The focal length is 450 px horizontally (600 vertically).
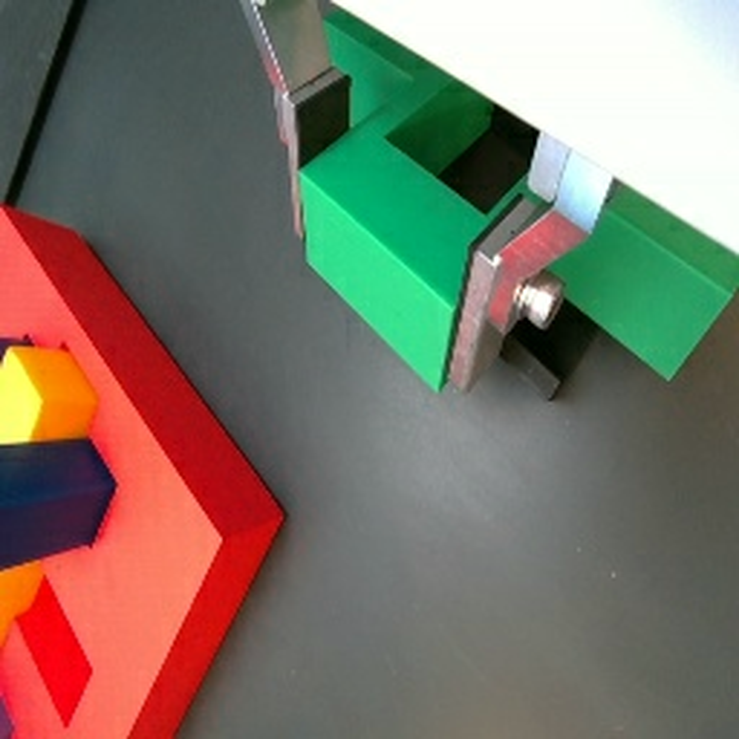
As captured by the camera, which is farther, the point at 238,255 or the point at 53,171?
the point at 53,171

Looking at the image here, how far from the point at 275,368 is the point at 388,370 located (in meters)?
0.07

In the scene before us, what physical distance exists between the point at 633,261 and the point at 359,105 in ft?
0.40

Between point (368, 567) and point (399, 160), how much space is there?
14.9 centimetres

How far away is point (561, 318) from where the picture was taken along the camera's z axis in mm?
191

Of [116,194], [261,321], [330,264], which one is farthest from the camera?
[116,194]

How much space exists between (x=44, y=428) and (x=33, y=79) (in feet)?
0.79

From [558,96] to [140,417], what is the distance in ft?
0.70

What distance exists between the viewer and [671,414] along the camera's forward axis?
177mm

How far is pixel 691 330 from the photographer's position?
13.7 centimetres

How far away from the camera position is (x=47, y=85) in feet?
1.17

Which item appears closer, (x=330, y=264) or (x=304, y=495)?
(x=330, y=264)

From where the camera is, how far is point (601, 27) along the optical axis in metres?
0.06

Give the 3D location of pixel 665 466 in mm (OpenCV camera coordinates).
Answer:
(121, 28, 178)

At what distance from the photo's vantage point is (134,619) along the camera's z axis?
22.1cm

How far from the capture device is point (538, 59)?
0.07 metres

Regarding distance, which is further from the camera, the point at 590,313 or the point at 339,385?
the point at 339,385

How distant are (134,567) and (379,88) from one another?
0.667 feet

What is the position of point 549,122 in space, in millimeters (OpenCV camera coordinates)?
(31, -30, 73)

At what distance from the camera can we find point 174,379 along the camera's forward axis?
0.882ft

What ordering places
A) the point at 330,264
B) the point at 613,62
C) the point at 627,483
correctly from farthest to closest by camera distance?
1. the point at 627,483
2. the point at 330,264
3. the point at 613,62

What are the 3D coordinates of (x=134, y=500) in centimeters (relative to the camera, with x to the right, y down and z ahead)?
(-11.3, 4.8, 22.3)

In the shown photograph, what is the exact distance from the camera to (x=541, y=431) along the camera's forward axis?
0.20 m
